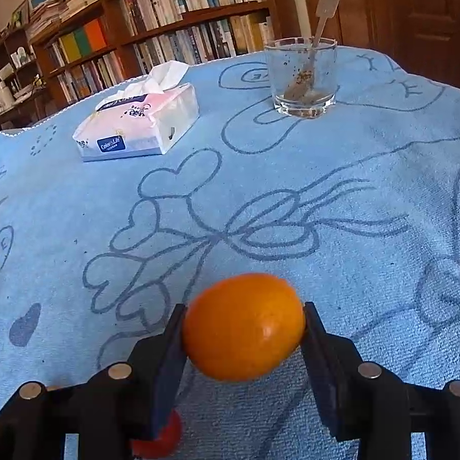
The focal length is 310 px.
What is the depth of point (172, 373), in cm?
8.2
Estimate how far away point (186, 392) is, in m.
0.13
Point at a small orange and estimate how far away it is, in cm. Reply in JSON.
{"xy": [242, 326], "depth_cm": 9.2}
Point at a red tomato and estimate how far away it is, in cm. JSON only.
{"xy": [161, 447], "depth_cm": 10.0}
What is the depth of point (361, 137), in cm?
24.4
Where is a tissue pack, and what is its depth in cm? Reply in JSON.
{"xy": [146, 124], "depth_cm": 27.3}
